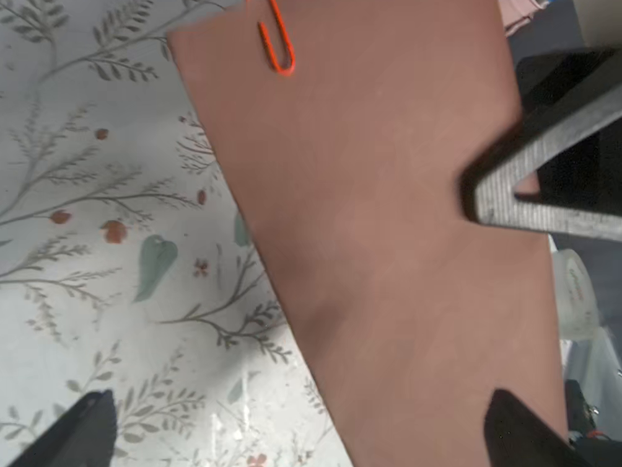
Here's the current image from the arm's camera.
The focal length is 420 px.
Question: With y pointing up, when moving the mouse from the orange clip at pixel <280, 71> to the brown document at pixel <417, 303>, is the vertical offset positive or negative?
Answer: negative

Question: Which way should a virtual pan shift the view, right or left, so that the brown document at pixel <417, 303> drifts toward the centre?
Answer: right

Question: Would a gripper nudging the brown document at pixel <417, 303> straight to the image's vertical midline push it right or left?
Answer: left

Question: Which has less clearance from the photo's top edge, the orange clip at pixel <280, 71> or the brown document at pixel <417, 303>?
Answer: the orange clip

